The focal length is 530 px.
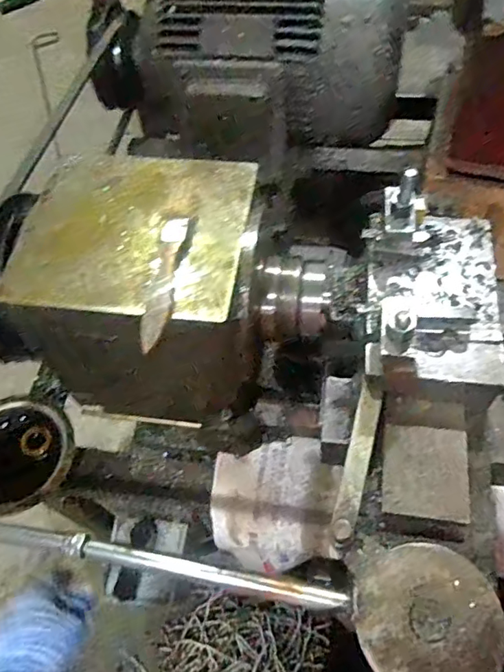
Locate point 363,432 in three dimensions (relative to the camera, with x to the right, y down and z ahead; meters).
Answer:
(0.092, 0.080, 0.437)

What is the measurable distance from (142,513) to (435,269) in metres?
0.432

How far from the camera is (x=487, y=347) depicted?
44.1 cm

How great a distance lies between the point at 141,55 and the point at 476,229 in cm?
47.8

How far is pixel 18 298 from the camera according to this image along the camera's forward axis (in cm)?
37.7

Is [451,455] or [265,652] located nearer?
[451,455]

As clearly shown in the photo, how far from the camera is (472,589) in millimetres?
377

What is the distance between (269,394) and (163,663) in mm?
908

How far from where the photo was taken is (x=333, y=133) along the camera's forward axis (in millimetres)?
635

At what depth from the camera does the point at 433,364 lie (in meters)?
0.438

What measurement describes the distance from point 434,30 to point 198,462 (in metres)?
0.961

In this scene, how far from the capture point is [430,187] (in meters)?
0.602

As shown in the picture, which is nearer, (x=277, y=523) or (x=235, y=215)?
(x=235, y=215)

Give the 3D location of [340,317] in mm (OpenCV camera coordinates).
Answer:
(89, -19, 533)

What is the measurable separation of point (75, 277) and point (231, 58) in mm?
342

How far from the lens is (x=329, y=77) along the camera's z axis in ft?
1.970

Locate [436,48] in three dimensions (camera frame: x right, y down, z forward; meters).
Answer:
(0.353, -0.551, 1.012)

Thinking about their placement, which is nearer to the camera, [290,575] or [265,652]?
[290,575]

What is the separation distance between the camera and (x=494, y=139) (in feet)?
2.104

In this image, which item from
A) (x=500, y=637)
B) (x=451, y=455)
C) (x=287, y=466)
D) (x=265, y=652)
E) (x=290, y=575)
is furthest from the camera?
(x=265, y=652)

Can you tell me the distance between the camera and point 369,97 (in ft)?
2.043

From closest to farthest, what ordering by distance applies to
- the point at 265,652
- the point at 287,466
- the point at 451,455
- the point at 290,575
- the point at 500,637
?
the point at 500,637, the point at 451,455, the point at 287,466, the point at 290,575, the point at 265,652

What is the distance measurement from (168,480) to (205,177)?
361mm
